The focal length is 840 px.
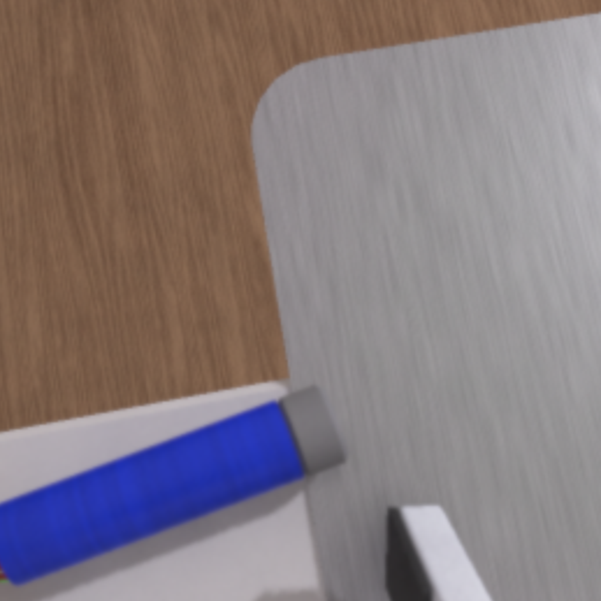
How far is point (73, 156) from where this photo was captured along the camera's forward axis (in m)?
1.116

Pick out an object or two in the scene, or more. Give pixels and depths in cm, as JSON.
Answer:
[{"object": "marker", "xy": [151, 490], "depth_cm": 14.2}]

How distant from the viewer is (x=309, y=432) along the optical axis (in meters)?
0.145

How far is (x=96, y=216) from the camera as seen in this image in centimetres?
109.6

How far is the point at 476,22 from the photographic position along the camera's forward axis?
1175 millimetres

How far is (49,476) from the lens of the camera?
0.158m

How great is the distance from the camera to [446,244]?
170 millimetres
